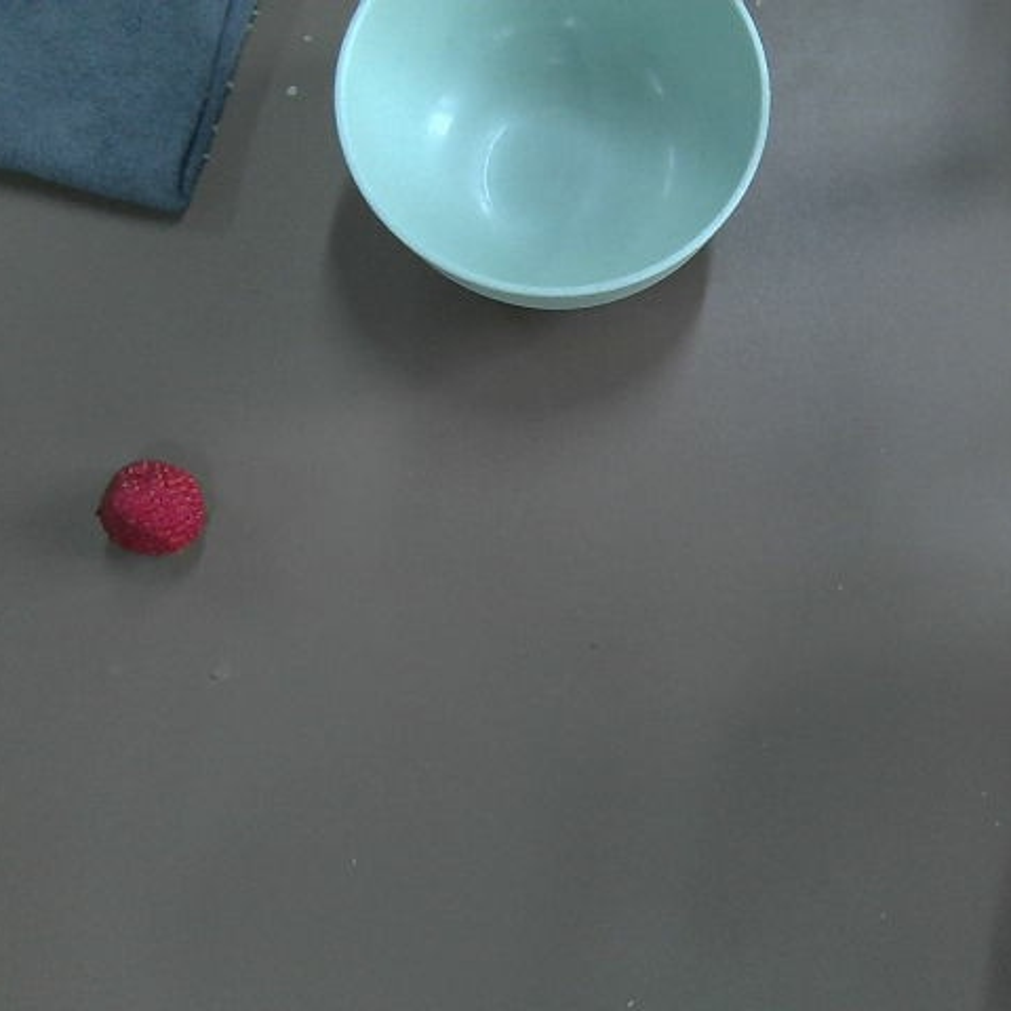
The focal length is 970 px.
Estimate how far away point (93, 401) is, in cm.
33.9
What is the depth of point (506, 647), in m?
0.330
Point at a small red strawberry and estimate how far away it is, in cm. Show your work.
Location: (152, 510)
Opposite edges: (136, 551), (172, 466)
Size in the image = √((172 - 136)² + (551 - 466)²) = 92 px
True size ≈ 2.9 cm
Depth = focal length × true size / size in the image = 970 × 2.9 / 92 = 30.6 cm
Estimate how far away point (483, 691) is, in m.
0.327
